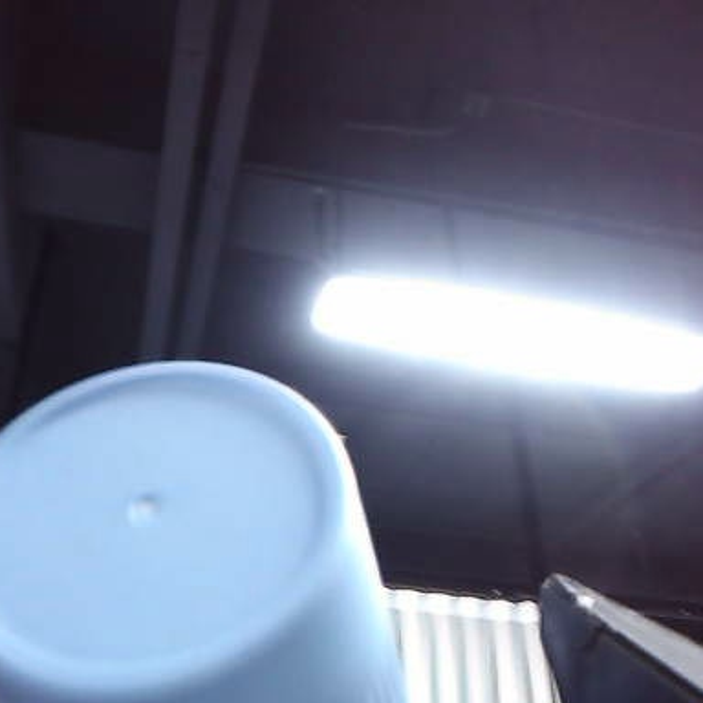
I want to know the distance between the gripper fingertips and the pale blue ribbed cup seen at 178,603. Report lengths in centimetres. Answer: 4 centimetres
